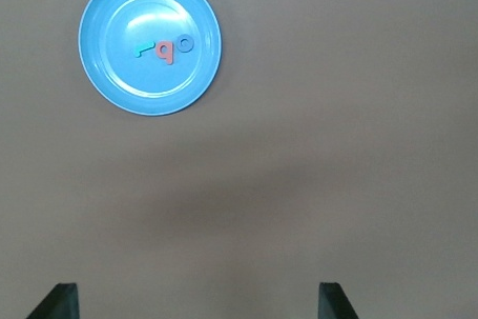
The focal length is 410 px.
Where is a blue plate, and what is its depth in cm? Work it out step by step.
Location: (149, 35)
Edges: (79, 43), (221, 43)
Size in pixels = 221 - 79 = 142 px
Actual size ≈ 19.7 cm
Distance from the camera = focal length * actual size / size in pixels = 410 * 19.7 / 142 = 56.9 cm
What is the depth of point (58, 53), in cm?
58.5
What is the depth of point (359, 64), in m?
0.608
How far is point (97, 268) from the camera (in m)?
0.665
